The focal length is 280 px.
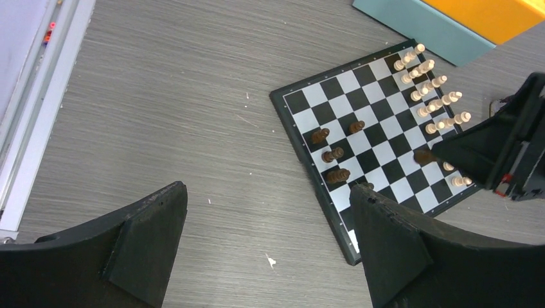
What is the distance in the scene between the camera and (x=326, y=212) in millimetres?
405

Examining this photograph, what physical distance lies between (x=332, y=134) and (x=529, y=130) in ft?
0.775

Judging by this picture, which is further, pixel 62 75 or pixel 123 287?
pixel 62 75

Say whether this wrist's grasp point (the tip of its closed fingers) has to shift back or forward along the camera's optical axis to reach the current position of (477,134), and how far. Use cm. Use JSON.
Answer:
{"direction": "forward", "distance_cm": 10.7}

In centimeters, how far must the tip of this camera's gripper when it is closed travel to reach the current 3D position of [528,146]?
20.4

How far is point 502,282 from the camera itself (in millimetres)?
54

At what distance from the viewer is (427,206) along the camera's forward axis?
0.431 metres

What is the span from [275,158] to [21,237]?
335mm

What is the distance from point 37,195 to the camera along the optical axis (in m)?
0.347

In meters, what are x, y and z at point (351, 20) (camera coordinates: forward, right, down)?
(0.481, 0.137, -0.235)

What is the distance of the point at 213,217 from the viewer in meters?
0.383

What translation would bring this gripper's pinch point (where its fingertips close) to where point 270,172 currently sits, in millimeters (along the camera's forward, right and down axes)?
(260, -1, 7)

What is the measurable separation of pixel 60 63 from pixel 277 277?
425 millimetres

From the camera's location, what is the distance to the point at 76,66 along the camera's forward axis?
38.2cm

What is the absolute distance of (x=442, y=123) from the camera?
431 millimetres

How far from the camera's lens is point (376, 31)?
19.20 inches

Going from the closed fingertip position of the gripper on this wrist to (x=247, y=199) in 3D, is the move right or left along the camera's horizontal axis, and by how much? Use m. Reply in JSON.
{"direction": "left", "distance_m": 0.033}

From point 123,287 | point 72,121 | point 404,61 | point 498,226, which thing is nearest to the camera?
point 123,287

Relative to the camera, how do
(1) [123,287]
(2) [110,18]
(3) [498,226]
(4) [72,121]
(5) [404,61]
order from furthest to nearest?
(3) [498,226], (5) [404,61], (2) [110,18], (4) [72,121], (1) [123,287]

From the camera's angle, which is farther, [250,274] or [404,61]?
[404,61]

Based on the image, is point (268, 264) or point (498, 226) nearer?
point (268, 264)

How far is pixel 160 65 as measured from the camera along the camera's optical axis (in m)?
0.405

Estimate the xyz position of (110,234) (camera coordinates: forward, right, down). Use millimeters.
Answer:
(80, -47, 23)

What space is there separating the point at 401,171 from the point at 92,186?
443 mm

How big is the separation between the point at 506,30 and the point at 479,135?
0.902ft

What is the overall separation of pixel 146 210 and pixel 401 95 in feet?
1.490

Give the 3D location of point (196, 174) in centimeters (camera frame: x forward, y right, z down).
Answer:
(38.9, -10.6, 2.6)
